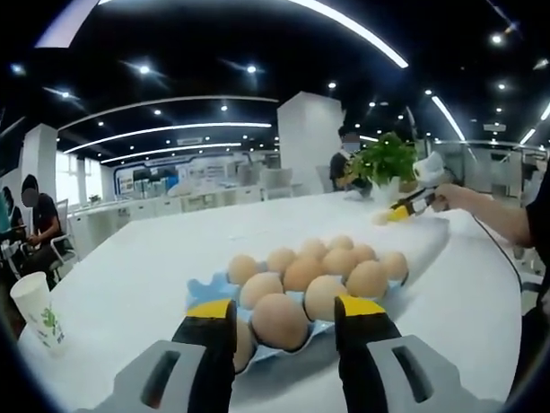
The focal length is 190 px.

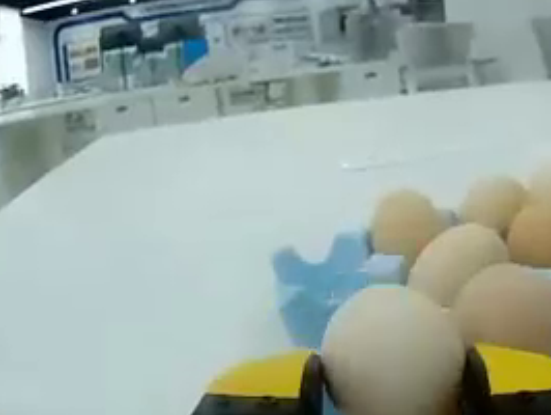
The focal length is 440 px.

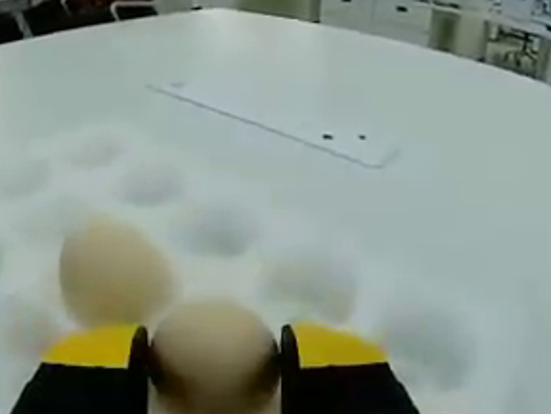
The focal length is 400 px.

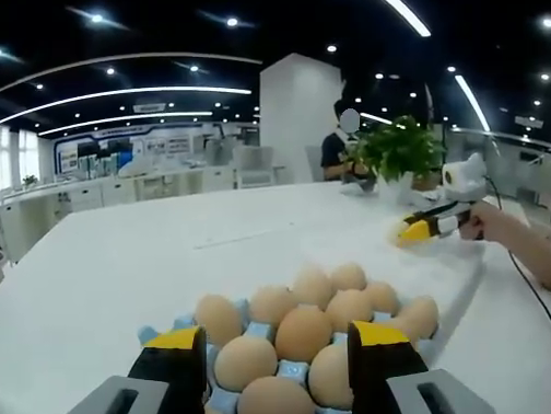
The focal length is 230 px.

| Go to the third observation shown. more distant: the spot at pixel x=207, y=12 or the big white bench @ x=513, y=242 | The spot at pixel x=207, y=12 |
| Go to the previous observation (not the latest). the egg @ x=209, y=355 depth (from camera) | 0.1 m |
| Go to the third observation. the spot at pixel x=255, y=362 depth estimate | 0.1 m |
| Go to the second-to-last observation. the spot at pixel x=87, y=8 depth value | 1.8 m |
